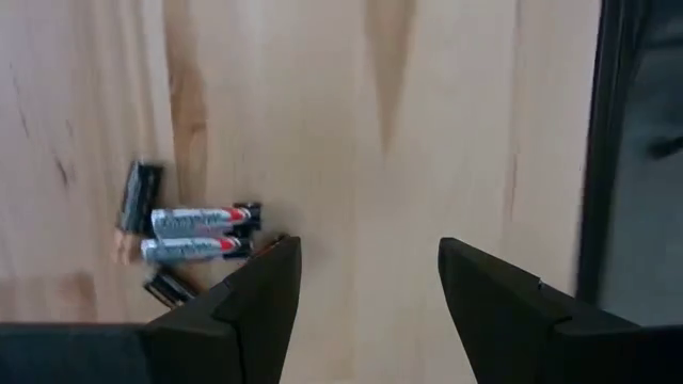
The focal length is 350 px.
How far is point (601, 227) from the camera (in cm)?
22.6
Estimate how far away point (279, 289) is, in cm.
7.9
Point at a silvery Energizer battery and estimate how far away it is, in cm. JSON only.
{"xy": [164, 251], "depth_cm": 17.1}
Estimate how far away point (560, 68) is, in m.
0.20
